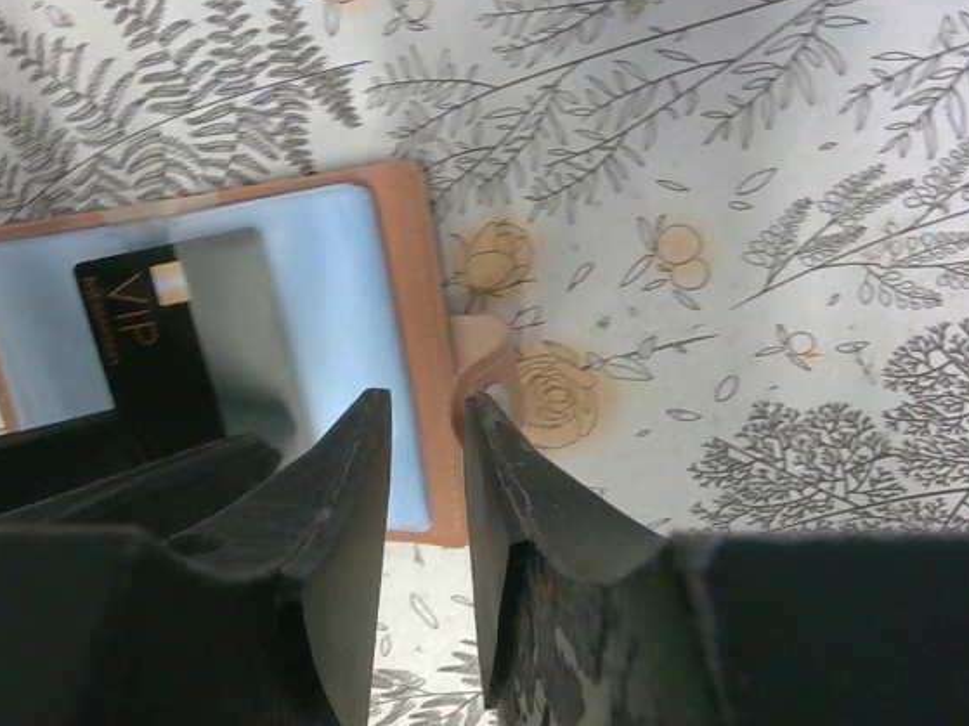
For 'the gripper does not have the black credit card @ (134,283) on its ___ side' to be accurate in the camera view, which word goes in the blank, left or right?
right

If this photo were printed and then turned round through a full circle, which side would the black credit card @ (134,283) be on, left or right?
left

